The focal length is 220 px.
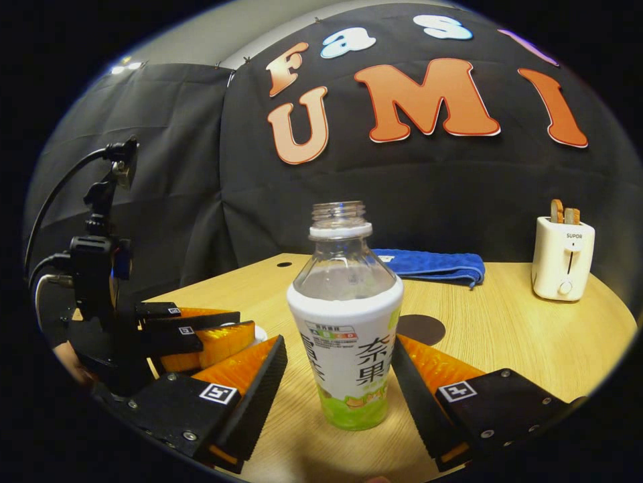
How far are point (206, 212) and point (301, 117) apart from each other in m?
0.636

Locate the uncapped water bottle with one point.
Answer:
[343,322]

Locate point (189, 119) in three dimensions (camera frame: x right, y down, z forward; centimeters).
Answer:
(-68.5, -70.1, 76.6)

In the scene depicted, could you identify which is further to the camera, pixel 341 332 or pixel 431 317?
pixel 431 317

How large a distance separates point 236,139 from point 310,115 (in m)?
0.455

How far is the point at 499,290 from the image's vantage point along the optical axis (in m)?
0.318

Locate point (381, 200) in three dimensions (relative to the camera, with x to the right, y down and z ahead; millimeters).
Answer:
(170, -135, 587)

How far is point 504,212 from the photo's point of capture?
1.301ft

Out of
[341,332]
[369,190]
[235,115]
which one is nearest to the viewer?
[341,332]

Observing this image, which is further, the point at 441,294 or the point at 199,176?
the point at 199,176

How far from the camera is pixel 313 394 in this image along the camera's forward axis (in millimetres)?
185

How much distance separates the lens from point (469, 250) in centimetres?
48.7

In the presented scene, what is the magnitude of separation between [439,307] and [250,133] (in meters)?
1.009

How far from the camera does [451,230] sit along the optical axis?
50.2 cm

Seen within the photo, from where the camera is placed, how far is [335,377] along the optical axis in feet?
0.344

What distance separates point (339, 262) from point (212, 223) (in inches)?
39.32

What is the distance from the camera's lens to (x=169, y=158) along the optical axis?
0.736m

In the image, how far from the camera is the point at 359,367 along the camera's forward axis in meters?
0.099
